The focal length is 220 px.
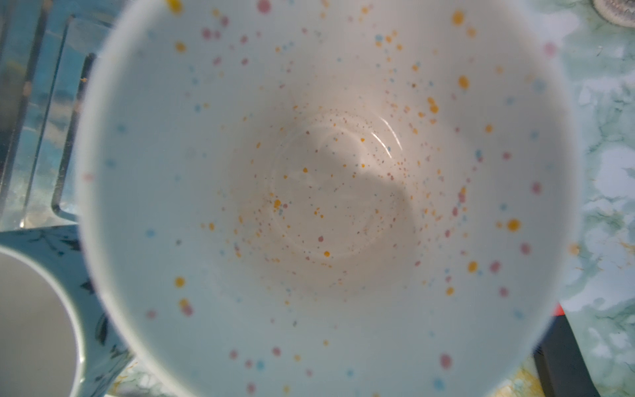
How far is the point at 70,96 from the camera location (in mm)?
181

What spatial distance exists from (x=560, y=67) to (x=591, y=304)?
0.203 m

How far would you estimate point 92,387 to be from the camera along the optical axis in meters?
0.091

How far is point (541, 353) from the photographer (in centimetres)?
18.8

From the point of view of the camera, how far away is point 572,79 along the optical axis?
195 millimetres

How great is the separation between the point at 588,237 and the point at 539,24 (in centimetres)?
18.4

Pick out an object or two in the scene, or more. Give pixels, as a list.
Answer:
- white speckled cup (326, 192)

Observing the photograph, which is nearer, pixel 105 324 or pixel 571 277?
pixel 105 324

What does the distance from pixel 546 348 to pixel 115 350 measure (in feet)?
0.958

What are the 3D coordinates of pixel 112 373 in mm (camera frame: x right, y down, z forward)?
(-100, 76, 100)

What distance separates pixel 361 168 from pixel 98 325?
0.132m

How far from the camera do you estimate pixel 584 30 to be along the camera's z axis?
7.64 inches

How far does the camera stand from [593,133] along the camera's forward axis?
0.649 ft

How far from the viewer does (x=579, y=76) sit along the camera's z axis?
0.641 ft

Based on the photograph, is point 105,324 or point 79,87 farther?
point 79,87

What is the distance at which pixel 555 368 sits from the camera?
0.607ft

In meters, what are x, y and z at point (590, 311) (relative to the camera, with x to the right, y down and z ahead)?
(0.233, 0.103, 0.203)
